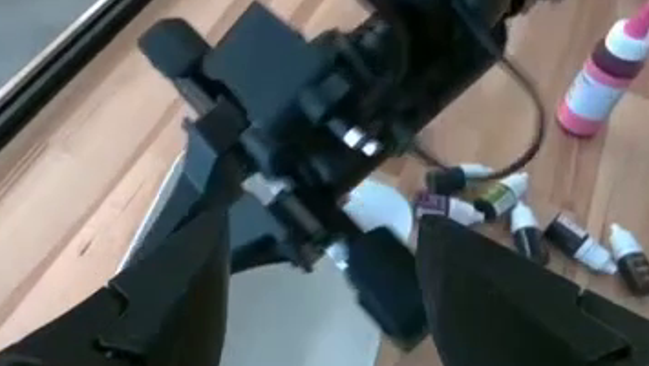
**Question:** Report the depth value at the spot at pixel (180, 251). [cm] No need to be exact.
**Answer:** 8

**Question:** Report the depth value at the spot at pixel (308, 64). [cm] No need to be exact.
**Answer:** 20

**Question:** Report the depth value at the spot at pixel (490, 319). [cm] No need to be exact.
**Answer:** 8

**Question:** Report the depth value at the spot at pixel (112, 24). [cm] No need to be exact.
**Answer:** 50

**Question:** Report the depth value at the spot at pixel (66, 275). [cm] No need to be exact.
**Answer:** 38

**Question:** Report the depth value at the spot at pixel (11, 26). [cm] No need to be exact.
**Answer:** 176

